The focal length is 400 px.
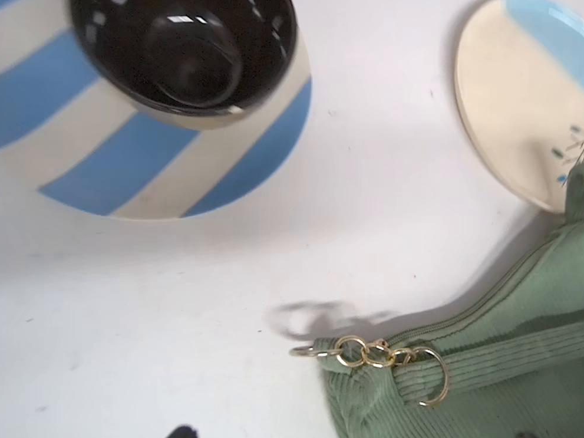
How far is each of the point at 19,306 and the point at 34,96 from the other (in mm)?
111

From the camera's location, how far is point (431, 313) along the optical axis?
0.882 ft

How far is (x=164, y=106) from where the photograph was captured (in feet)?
0.674

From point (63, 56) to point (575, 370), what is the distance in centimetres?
38.9

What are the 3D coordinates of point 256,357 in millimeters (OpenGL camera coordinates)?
(-19, -77, -243)

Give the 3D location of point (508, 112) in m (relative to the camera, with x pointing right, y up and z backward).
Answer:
(0.187, 0.086, -0.316)

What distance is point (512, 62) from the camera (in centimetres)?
33.2

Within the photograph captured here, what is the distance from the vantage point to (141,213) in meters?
0.248

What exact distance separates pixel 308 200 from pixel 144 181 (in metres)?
0.100

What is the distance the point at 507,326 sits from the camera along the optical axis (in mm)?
261

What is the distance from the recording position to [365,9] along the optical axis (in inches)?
12.86

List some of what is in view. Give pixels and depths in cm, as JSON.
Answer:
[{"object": "black bowl", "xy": [178, 16], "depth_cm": 25.4}, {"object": "sage-green corduroy bag", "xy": [533, 366], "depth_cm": 24.6}, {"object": "blue-striped plate", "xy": [44, 133], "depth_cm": 25.1}, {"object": "cream-and-blue plate", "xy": [533, 90], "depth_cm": 32.8}]

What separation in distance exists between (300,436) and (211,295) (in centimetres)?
9.5

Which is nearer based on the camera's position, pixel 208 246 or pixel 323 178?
pixel 208 246

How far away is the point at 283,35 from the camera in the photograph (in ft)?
0.774

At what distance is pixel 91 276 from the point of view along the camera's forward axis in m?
0.242

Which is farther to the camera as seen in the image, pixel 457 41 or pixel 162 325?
pixel 457 41

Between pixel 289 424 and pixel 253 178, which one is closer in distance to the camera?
pixel 289 424
